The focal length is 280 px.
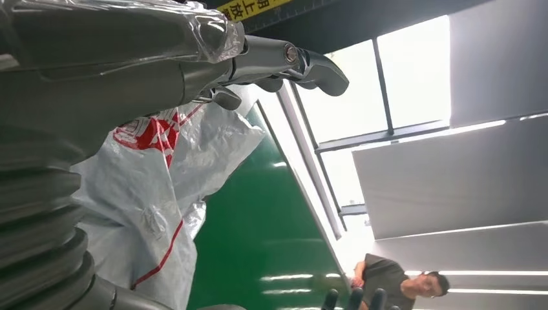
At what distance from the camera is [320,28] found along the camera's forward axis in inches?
12.03

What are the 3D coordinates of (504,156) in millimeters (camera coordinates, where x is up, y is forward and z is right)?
(7, 2018, 1677)

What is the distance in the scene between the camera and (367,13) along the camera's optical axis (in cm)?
28.6

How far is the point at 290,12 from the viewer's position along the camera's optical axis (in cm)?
30.3

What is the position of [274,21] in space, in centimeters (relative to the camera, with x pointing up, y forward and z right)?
(15.3, 31.2, -0.2)

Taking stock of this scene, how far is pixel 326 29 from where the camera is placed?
305mm

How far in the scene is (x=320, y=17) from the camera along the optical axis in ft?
0.98

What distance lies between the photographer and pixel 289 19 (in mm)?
307

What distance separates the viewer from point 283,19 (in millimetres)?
308

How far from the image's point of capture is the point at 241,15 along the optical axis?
0.32 meters

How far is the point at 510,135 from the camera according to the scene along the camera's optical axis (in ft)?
6.41
